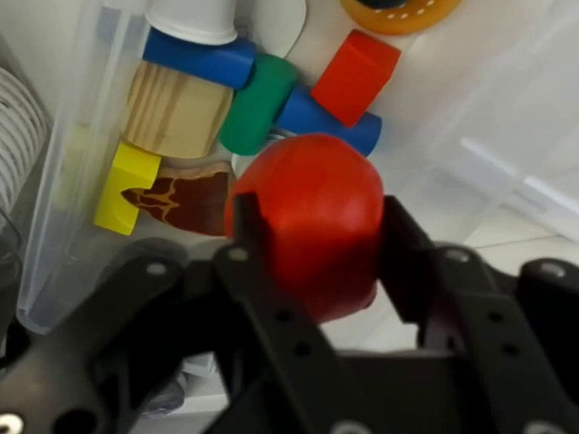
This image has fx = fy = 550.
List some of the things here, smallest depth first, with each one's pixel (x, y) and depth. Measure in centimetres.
1. red block: [363, 65], 29.3 cm
2. wooden block: [230, 65], 30.0 cm
3. wooden block: [301, 114], 32.0 cm
4. wooden block: [254, 109], 32.4 cm
5. wooden block: [170, 113], 35.0 cm
6. yellow block: [132, 167], 36.8 cm
7. wooden block: [193, 200], 38.9 cm

